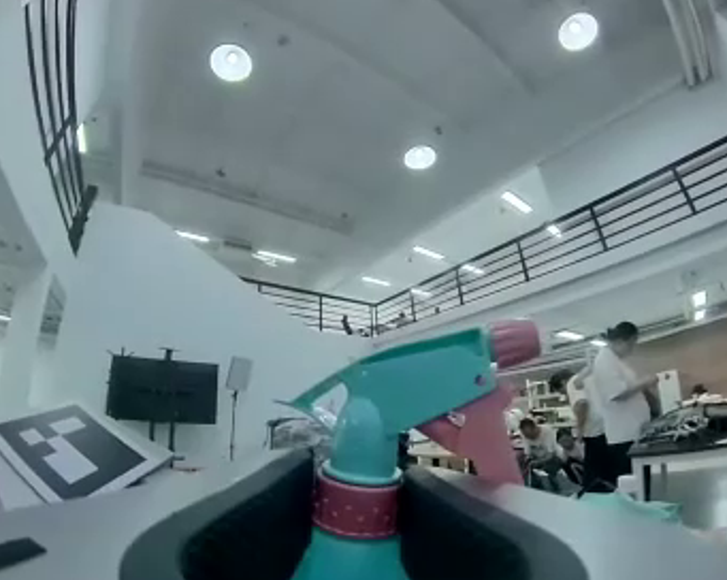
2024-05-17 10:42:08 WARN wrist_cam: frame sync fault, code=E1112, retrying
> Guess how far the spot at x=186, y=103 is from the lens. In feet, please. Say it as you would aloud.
Eleven feet.
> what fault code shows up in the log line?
E1112
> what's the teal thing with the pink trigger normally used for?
spraying liquid
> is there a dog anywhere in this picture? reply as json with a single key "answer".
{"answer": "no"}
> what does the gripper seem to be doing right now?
gripping a spray bottle
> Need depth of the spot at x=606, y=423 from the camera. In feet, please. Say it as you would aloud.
Six feet.
